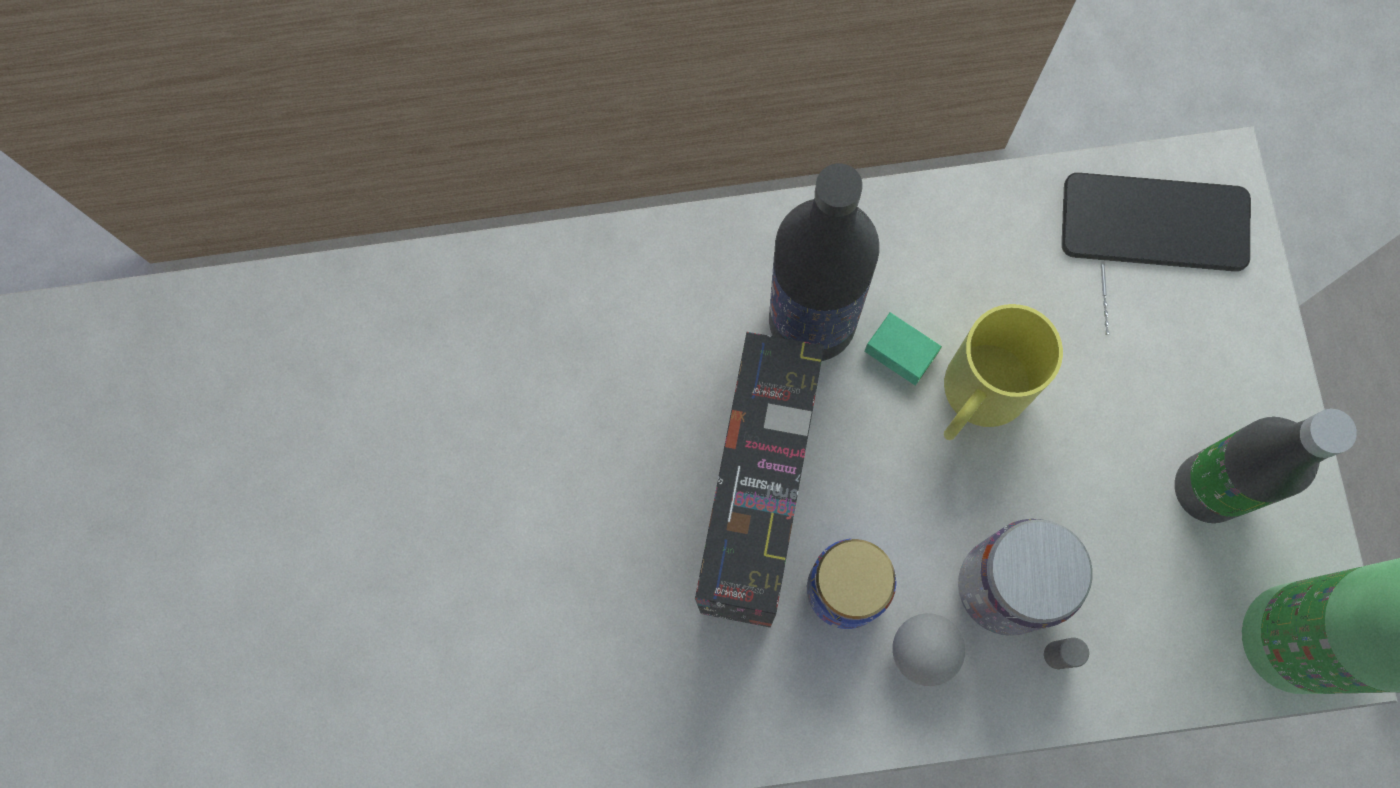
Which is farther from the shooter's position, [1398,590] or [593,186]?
[593,186]

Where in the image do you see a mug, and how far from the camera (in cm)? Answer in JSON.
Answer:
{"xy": [1005, 362], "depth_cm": 111.8}

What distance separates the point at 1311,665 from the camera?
3.124 feet

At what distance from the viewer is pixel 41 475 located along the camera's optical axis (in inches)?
44.17

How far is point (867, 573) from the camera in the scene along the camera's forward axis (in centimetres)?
99.0

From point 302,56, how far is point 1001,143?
1.06 m

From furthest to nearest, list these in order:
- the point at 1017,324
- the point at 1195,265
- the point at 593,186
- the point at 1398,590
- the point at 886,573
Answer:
the point at 593,186
the point at 1195,265
the point at 1017,324
the point at 886,573
the point at 1398,590

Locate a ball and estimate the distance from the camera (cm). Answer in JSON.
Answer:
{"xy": [928, 649], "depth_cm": 101.3}

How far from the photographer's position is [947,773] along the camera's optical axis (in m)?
1.85

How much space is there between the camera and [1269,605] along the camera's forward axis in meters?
1.02

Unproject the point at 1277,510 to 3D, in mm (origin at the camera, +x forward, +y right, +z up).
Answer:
(1087, 477, -96)

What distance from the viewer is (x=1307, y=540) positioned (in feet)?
3.54

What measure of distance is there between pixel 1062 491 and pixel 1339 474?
230 mm

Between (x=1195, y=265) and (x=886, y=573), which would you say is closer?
(x=886, y=573)

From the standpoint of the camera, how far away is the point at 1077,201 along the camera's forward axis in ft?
3.76

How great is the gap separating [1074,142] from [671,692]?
1.33 meters

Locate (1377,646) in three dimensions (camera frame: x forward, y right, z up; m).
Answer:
(0.845, 0.435, -0.162)

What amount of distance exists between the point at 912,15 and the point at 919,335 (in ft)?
2.17

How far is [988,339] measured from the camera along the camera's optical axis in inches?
43.48
